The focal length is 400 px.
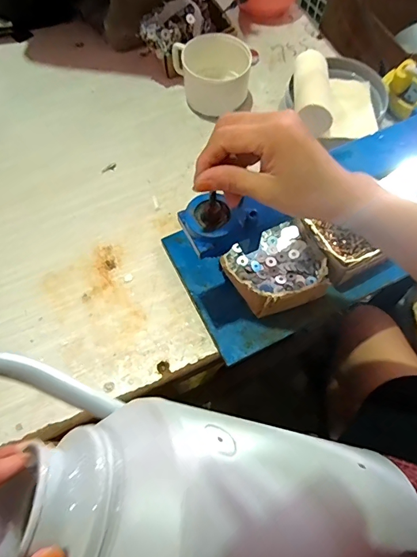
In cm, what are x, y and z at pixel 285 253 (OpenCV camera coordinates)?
(10.5, -3.4, 54.2)

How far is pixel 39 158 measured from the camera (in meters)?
0.659

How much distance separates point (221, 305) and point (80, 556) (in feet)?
1.120

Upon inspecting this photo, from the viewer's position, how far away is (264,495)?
0.873 feet

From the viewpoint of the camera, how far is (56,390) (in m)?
0.312

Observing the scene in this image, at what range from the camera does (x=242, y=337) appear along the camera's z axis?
0.508 meters

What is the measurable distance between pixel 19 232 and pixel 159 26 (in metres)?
0.388

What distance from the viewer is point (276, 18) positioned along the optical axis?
0.787 metres

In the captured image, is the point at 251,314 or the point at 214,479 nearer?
the point at 214,479

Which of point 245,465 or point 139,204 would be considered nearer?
point 245,465

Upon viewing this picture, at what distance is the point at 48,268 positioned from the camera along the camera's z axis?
1.864 feet

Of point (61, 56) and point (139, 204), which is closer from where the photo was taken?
point (139, 204)

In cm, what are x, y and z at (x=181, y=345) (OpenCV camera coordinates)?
(-3.5, 8.5, 51.8)

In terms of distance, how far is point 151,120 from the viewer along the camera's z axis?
26.70 inches

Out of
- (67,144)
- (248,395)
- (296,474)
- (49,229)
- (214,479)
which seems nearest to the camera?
(214,479)

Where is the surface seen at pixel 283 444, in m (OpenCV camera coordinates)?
(0.060, 0.134, 0.323)

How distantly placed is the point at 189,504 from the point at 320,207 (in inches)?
8.96

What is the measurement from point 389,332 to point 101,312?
0.524 m

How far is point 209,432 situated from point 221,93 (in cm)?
55.1

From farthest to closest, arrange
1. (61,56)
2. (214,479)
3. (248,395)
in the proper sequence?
(248,395) > (61,56) > (214,479)

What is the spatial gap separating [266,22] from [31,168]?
0.539 meters

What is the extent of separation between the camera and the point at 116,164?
0.653 metres

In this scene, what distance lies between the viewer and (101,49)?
75.9 cm
